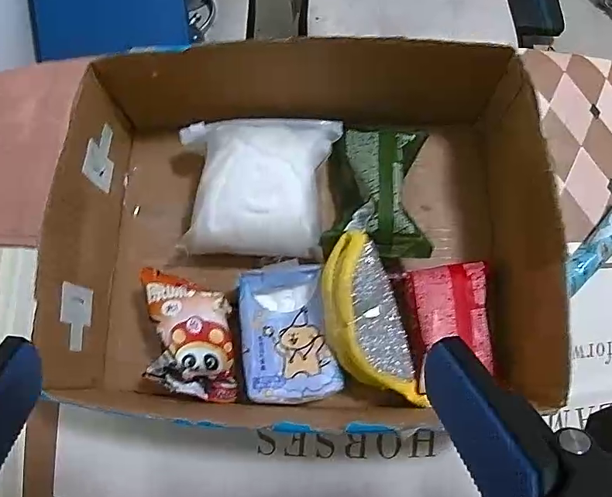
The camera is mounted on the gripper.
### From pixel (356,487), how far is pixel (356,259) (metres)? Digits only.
0.178

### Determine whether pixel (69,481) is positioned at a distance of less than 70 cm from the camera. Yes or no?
Yes

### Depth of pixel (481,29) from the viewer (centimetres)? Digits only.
78.5

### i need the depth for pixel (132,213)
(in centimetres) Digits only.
38.6

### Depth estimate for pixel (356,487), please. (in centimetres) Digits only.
33.2

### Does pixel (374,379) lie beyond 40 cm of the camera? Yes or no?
No

